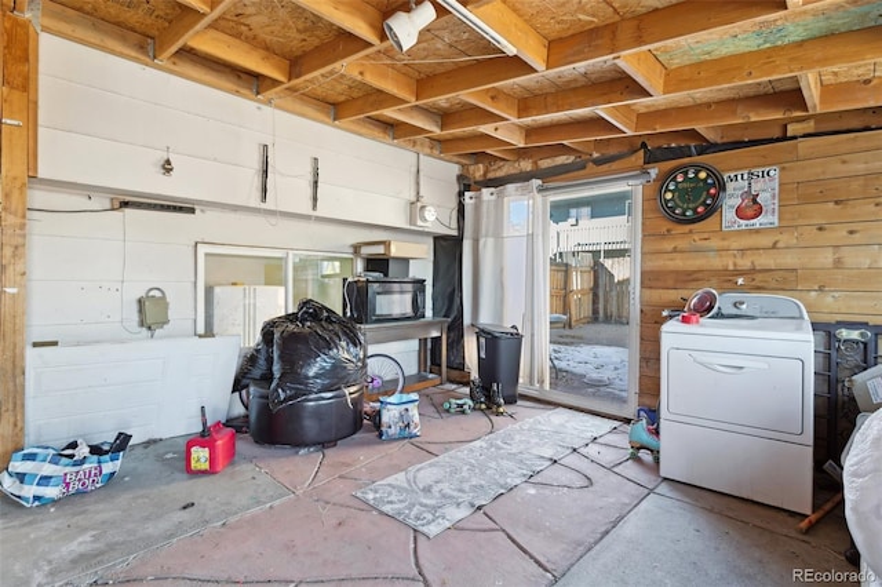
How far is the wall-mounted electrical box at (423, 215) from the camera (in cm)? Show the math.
Endpoints: (410, 213), (437, 213)
Real size ≈ 27.0 cm
Size in pixels = 437 − 410 = 27 px
Focal length ≈ 440 px
Depth = focal length × real size / size in pixels = 440 × 27.0 / 27 = 440.0 cm
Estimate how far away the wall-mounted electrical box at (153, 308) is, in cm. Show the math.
Endpoints: (153, 286), (153, 331)
Real size ≈ 30.5 cm
Size in pixels = 331 − 286 = 45 px
Depth = focal length × real size / size in pixels = 440 × 30.5 / 45 = 298.2 cm
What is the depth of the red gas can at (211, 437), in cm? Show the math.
Endpoints: (204, 405), (204, 473)
Real size ≈ 38.5 cm
Size in pixels = 473 − 405 = 68 px
Depth = focal length × real size / size in pixels = 440 × 38.5 / 68 = 249.1 cm
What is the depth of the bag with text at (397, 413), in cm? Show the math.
Endpoints: (399, 393), (399, 439)
Real size ≈ 33.0 cm
Size in pixels = 439 − 393 = 46 px
Depth = focal length × real size / size in pixels = 440 × 33.0 / 46 = 315.7 cm
